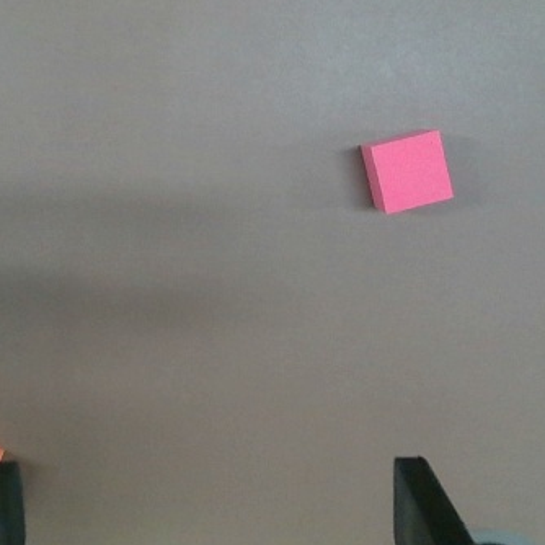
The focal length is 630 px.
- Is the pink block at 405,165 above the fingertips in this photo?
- yes
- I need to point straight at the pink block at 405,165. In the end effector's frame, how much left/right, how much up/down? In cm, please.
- right by 14.6 cm / up by 7.7 cm
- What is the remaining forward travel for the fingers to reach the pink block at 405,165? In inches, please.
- about 15.3 in
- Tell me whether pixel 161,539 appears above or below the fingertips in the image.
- below
